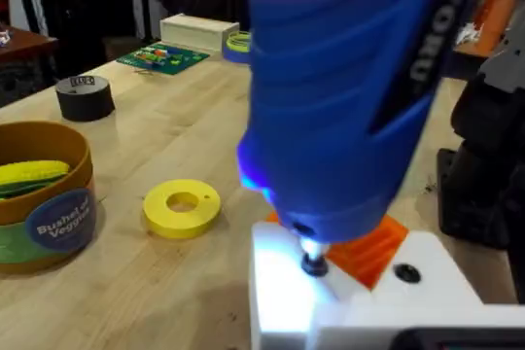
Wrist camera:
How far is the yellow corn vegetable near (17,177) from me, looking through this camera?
13.5 in.
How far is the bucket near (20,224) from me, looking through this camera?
11.5 in.
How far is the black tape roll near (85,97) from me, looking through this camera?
22.2 in.
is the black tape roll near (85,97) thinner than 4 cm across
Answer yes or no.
No.
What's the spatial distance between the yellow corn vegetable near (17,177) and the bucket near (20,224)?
2.9 in.
